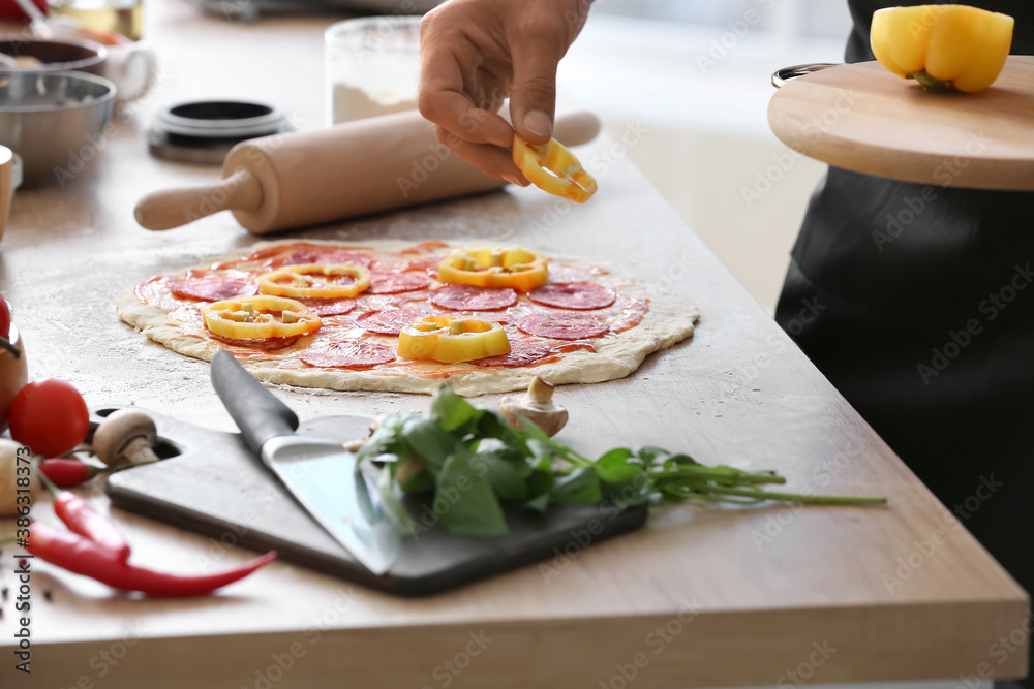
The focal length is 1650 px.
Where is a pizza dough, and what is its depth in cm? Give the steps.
Position in the image: (402, 298)
Endpoints: (121, 310), (692, 331)
Size in pixels = √((692 - 121)² + (331 - 310)²) = 571 px
Actual size ≈ 36.7 cm
Depth = focal length · actual size / size in pixels = 1650 · 36.7 / 571 = 106.1 cm
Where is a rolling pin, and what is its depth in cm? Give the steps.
Position in the image: (337, 176)
Endpoints: (135, 210), (598, 129)
Size in pixels = √((598 - 135)² + (210 - 129)²) = 470 px
Actual size ≈ 35.3 cm
Depth = focal length · actual size / size in pixels = 1650 · 35.3 / 470 = 123.9 cm
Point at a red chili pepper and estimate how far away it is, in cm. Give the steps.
Position in the image: (123, 571)
Endpoints: (28, 549), (274, 559)
Size in pixels = √((274 - 28)² + (559 - 549)²) = 246 px
Actual size ≈ 11.1 cm
Depth = focal length · actual size / size in pixels = 1650 · 11.1 / 246 = 74.5 cm
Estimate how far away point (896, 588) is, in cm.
76.6
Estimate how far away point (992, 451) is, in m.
1.08
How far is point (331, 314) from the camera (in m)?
1.08
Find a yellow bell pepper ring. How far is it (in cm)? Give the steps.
Position in the image: (259, 318)
Endpoints: (202, 316), (322, 321)
Size in pixels = √((322 - 202)² + (321 - 316)²) = 120 px
Actual size ≈ 7.6 cm
Depth = focal length · actual size / size in pixels = 1650 · 7.6 / 120 = 104.5 cm
